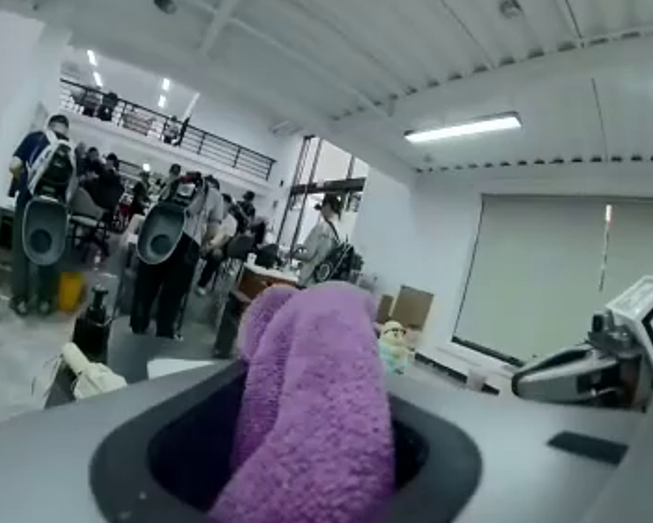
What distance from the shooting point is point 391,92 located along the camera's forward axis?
2.62m

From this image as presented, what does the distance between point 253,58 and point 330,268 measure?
2.27m

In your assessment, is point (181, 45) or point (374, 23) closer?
point (374, 23)

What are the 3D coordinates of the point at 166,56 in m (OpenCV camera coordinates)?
(-1.552, -2.063, 2.091)

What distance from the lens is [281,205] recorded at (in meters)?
4.88

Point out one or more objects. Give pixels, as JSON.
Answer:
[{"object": "cloth", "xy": [311, 440]}]

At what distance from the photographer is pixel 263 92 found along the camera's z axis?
2.79 metres

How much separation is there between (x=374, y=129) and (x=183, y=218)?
2.74 metres

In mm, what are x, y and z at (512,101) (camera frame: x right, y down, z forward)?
(1791, -1408, 2211)

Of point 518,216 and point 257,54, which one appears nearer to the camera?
point 257,54

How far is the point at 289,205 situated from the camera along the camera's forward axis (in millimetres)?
4890

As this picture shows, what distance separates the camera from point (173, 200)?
1.81 metres

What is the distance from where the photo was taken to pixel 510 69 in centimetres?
179.1

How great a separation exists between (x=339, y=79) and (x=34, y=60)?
10.199ft

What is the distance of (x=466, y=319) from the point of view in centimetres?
389.3

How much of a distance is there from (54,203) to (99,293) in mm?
1691

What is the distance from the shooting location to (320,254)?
2.49 meters
